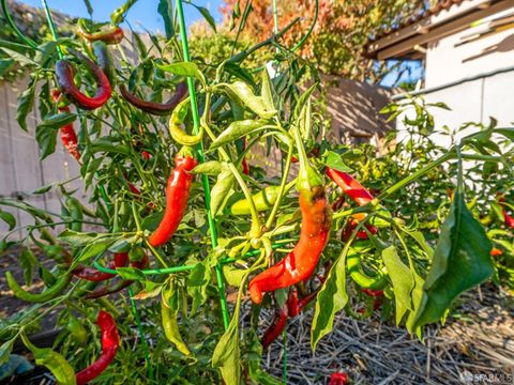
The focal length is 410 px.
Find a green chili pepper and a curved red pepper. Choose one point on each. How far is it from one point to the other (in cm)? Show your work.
Green chili pepper: pixel (171, 322), depth: about 57.9 cm
Curved red pepper: pixel (302, 249), depth: about 40.9 cm
Offset across the image: about 20.8 cm
Depth offset = 57.9 - 40.9 = 17.0 cm
Total distance = sqrt(offset across the image^2 + depth offset^2) = sqrt(20.8^2 + 17.0^2) = 26.9 cm
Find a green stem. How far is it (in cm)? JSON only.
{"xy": [281, 189], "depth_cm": 41.1}
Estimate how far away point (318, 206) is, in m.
0.375
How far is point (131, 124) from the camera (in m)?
0.644
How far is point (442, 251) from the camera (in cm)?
28.8
